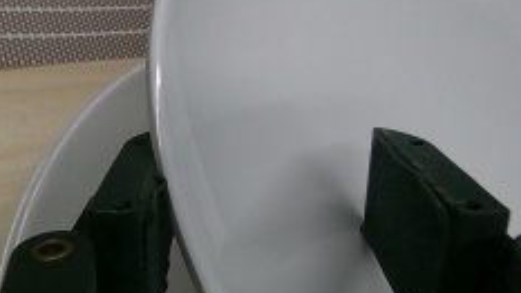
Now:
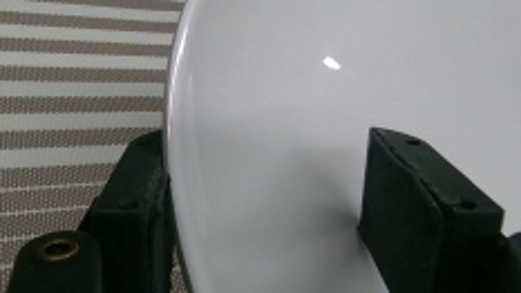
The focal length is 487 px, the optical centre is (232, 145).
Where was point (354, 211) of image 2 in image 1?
moved
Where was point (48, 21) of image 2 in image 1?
out of view
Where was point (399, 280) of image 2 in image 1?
on the gripper
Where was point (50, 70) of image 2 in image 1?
out of view
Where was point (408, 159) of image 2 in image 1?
on the gripper
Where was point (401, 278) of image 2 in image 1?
on the gripper
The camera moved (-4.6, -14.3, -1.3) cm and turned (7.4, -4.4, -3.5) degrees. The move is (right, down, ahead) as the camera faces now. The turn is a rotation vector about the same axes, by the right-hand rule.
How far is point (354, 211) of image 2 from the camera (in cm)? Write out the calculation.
In image 1: it moved, so can't triangulate
Estimated depth ≈ 10.9 cm
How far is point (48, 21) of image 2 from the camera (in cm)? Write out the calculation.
In image 1: out of view, so can't triangulate
Estimated depth ≈ 30.0 cm
